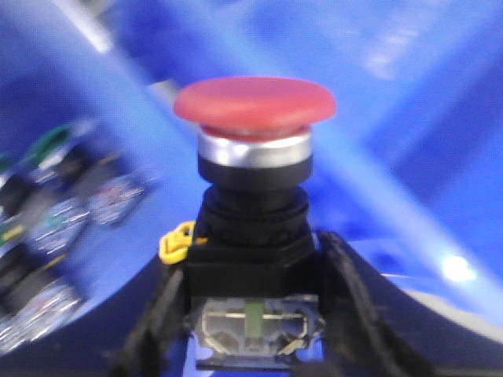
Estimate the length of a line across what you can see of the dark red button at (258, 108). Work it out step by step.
True span: about 4.0 cm
Opposite edges: (174, 108), (335, 108)
Span in pixels = 335 - 174 = 161 px
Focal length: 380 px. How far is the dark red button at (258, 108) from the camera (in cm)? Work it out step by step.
Depth = focal length * true span / span in pixels = 380 * 4.0 / 161 = 9.4 cm
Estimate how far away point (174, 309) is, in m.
0.09
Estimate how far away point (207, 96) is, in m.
0.09
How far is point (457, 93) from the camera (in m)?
0.38
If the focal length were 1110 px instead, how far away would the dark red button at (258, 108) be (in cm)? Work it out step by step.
Depth = focal length * true span / span in pixels = 1110 * 4.0 / 161 = 27.6 cm
